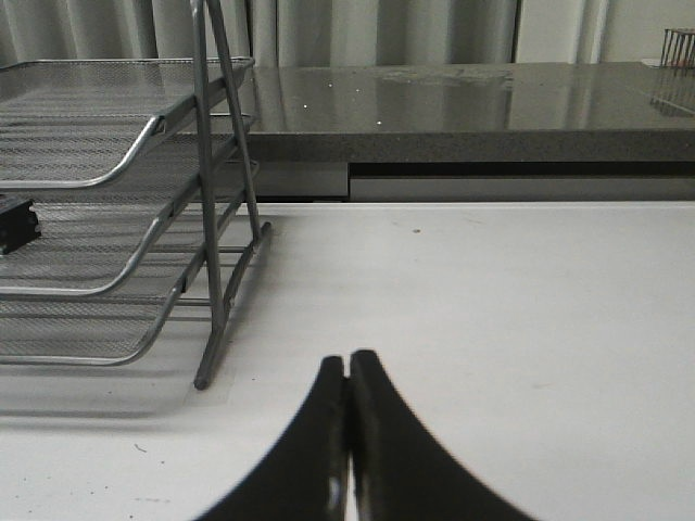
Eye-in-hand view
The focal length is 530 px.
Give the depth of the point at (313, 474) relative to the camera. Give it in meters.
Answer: 0.070
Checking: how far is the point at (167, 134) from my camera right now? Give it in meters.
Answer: 0.340
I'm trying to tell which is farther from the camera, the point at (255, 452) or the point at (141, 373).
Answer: point at (141, 373)
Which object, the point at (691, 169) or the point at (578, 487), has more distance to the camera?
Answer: point at (691, 169)
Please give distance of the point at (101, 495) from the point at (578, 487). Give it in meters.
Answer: 0.274
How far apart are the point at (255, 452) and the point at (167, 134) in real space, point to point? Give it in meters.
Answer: 0.208
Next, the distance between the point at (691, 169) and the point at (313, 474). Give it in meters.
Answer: 0.753
